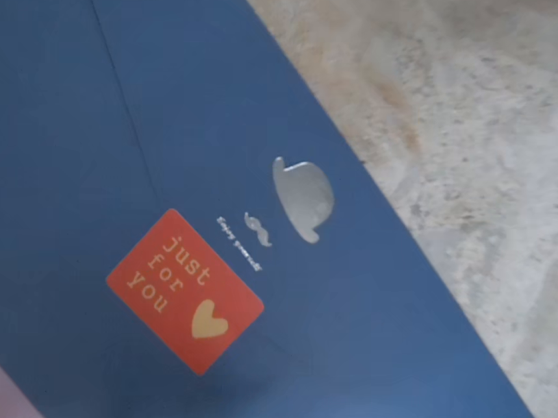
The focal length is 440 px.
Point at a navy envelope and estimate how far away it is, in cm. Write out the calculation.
Pixel: (45, 84)
Edge pixels: (11, 376), (322, 111)
Size in the image = sqrt((322 - 11)^2 + (376 - 111)^2) = 409 px
True size ≈ 11.2 cm
Distance = focal length * true size / size in the image = 440 * 11.2 / 409 = 12.0 cm
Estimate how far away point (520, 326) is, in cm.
13.1
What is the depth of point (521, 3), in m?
0.118
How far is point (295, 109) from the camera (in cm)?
11.9
